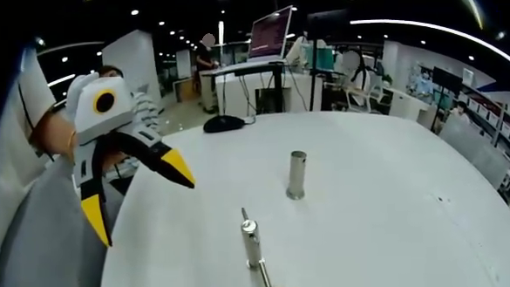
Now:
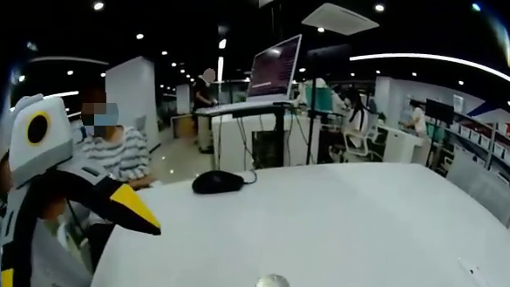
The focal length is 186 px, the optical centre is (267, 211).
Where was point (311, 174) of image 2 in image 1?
[302, 117]
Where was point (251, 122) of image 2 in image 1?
[253, 80]
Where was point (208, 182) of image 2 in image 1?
[216, 123]
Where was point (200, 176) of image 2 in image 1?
[208, 120]
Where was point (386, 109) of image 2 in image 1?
[394, 72]
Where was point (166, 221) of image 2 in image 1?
[184, 152]
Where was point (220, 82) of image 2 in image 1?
[221, 45]
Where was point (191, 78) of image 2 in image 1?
[191, 44]
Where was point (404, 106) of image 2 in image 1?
[412, 72]
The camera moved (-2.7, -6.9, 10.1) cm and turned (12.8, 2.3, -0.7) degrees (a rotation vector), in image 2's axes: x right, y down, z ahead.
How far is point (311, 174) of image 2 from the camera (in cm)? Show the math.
Match in image 1: (302, 117)
Lens distortion: too large to triangulate
Depth by eye: about 46.2 cm
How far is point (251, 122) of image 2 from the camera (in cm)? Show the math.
Match in image 1: (253, 80)
Lens distortion: too large to triangulate
Depth by eye: about 173.8 cm
